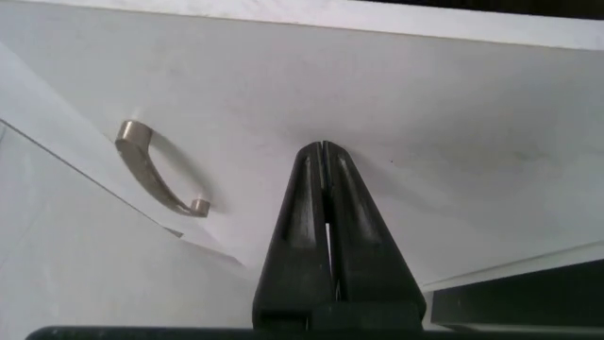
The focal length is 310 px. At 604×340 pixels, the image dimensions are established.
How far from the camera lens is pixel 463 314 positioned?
23.41 inches

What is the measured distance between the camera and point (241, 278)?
0.839 metres

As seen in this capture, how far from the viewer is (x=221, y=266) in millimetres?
852

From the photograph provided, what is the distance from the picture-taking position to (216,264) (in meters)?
0.854

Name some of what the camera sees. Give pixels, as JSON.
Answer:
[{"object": "metal handle", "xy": [158, 180]}]
